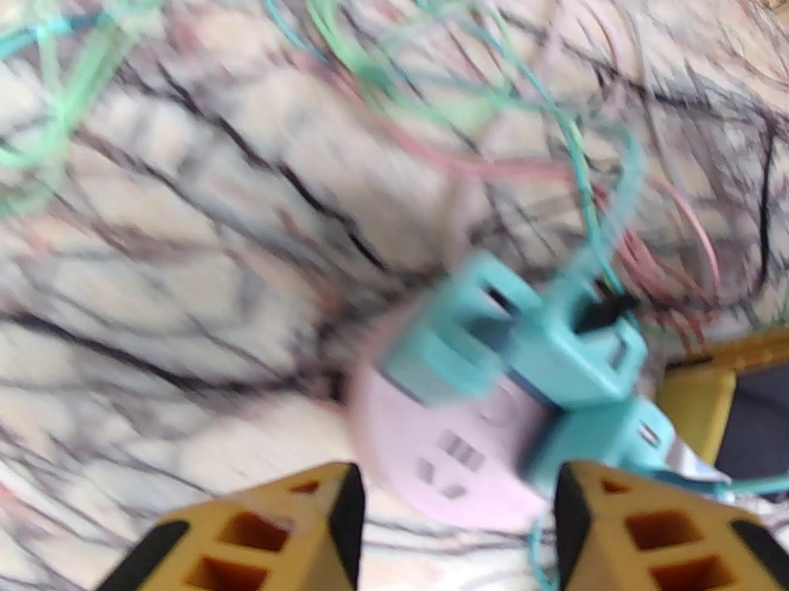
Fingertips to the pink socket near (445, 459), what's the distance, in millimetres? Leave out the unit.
88
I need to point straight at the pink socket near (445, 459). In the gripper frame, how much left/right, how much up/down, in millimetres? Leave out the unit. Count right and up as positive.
1, -69
